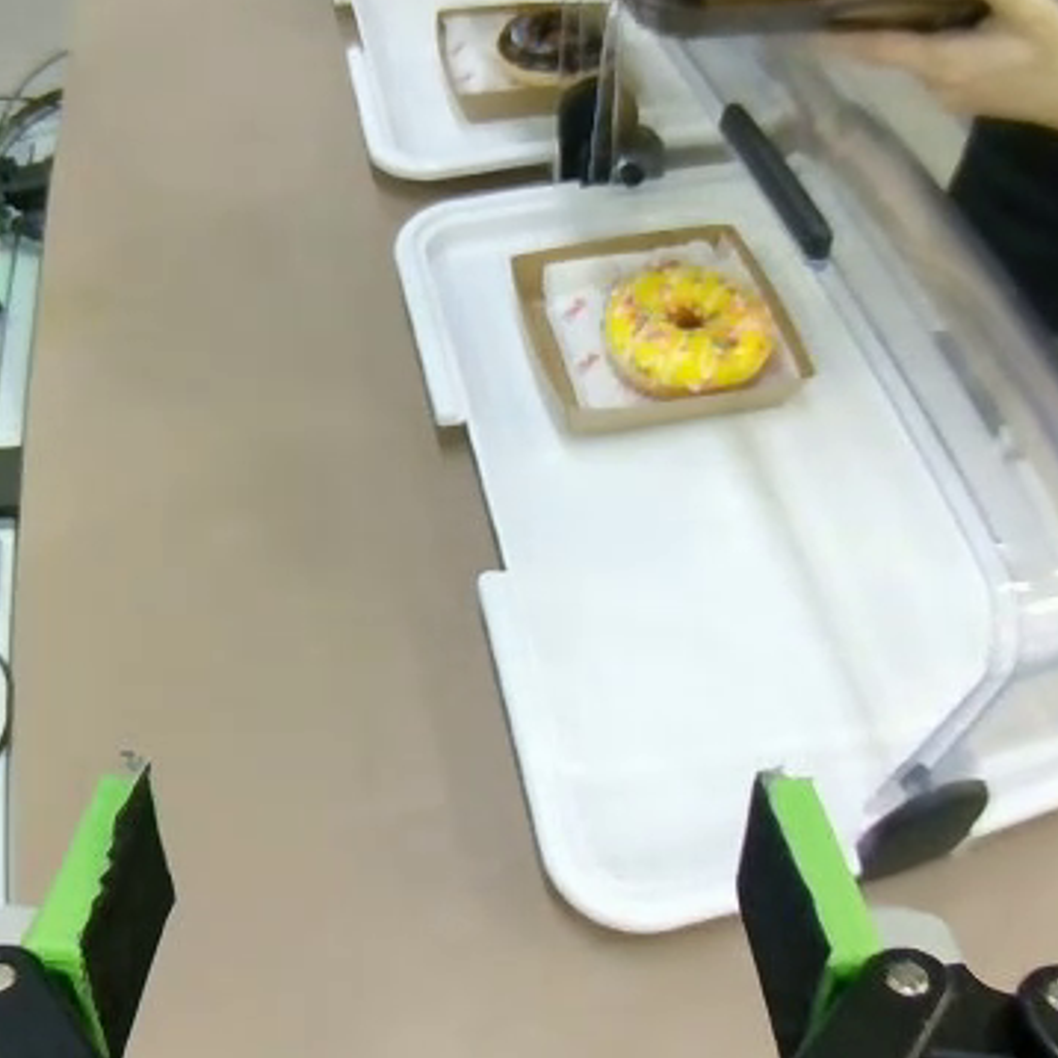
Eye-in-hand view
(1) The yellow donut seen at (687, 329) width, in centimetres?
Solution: 9.7cm.
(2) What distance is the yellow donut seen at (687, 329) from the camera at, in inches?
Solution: 23.0in.
